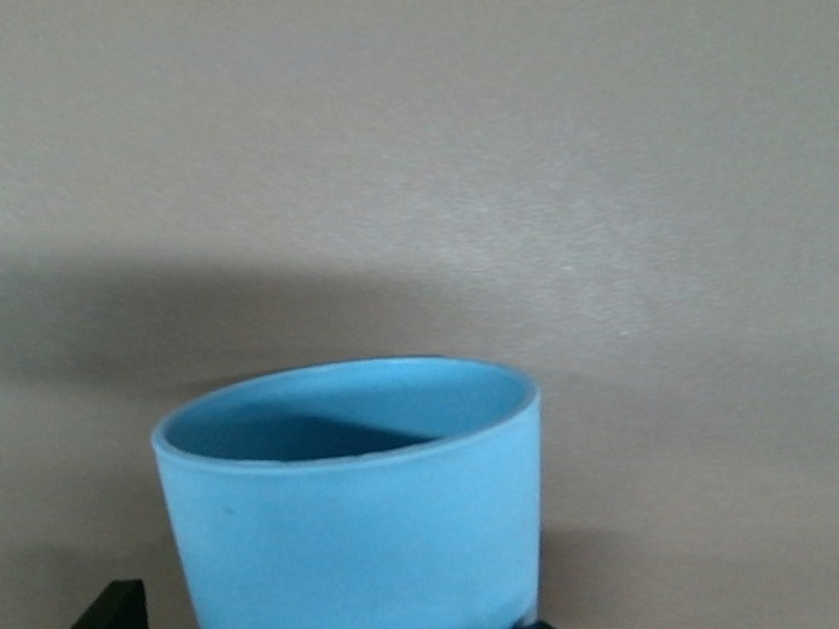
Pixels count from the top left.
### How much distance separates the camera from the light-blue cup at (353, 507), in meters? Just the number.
0.113

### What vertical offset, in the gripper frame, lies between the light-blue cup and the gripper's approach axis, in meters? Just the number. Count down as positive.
-0.040

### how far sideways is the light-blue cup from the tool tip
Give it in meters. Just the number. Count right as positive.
0.005

